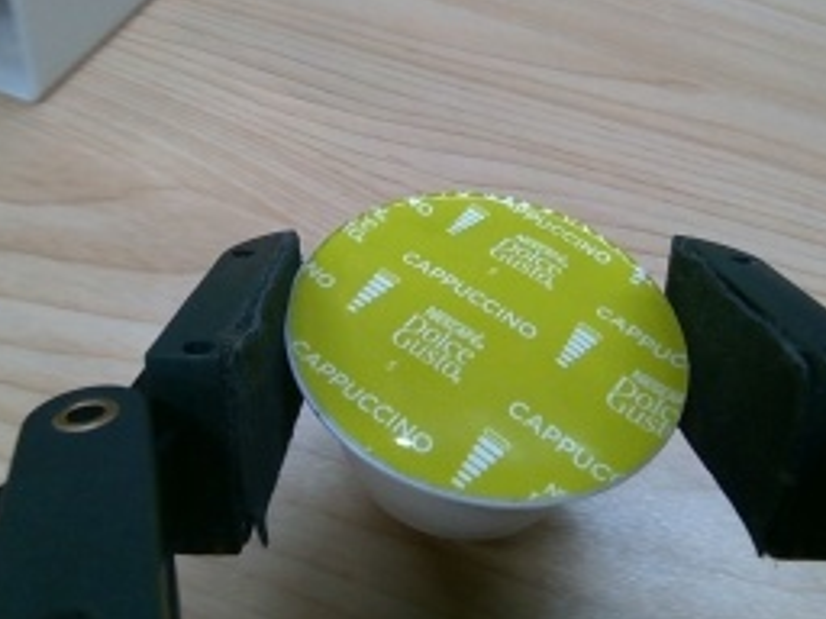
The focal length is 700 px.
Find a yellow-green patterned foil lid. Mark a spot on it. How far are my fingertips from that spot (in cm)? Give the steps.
Where the fingertips would meet: pixel (480, 304), depth ≈ 11.2 cm
Yellow-green patterned foil lid: pixel (488, 353), depth ≈ 8.4 cm
Ahead = object depth - fingertip depth = 8.4 - 11.2 = -2.8 cm
Right of the fingertips ≈ -0.1 cm
Down from the fingertips ≈ 0.4 cm
Distance = √(ahead² + right² + down²) = √((-2.8)² + (-0.1)² + 0.4²) = 2.8 cm
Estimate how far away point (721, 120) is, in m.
0.191
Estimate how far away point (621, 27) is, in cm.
21.3
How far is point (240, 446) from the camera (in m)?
0.073
